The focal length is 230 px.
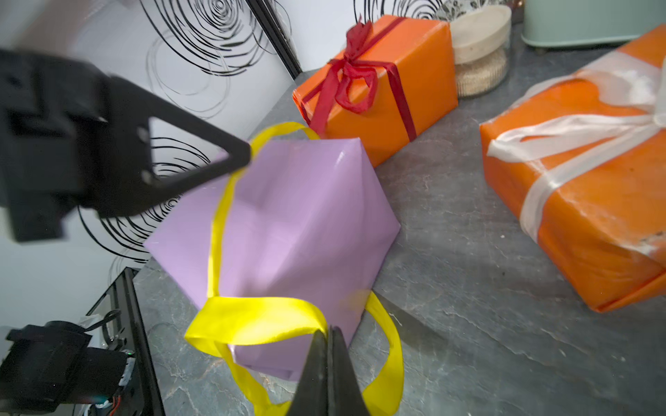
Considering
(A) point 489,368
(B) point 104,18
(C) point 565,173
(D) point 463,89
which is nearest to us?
(C) point 565,173

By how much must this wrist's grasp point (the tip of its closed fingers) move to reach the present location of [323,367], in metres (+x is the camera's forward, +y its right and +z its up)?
(-0.024, -0.001, 0.004)

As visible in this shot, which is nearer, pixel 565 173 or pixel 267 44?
pixel 565 173

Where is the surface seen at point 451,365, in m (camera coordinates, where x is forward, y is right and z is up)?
(0.186, 0.101, -0.118)

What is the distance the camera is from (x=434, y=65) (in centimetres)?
27.9

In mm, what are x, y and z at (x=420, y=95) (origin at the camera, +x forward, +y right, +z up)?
(296, 121, 133)

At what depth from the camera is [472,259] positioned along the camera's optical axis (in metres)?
0.219

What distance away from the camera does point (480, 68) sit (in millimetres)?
293

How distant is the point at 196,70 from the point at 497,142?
0.703 meters

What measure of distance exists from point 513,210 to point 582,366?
0.114 m

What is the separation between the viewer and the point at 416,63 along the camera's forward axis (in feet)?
0.887

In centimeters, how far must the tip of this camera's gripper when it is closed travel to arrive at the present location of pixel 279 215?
10.2

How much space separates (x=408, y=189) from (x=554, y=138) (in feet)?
0.493

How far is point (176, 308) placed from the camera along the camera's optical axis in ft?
1.343

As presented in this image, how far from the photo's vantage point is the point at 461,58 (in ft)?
0.938

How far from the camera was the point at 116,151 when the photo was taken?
0.370 ft

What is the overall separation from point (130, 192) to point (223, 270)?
7.9 cm

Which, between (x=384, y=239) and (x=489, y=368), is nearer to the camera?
(x=489, y=368)

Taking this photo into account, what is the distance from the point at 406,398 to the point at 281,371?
10.5 cm

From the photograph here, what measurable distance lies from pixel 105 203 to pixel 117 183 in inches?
0.42

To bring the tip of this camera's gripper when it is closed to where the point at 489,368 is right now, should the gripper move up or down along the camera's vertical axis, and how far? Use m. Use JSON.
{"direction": "down", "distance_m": 0.063}

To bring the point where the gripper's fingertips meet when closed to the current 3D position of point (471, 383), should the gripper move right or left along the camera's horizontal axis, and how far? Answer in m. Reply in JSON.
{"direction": "right", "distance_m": 0.109}

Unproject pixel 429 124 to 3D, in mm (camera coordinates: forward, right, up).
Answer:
(329, 146, 110)

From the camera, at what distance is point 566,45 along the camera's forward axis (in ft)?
0.897

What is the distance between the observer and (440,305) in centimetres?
21.2

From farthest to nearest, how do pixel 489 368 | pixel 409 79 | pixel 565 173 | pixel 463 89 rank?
pixel 463 89
pixel 409 79
pixel 489 368
pixel 565 173

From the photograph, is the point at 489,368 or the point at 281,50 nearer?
the point at 489,368
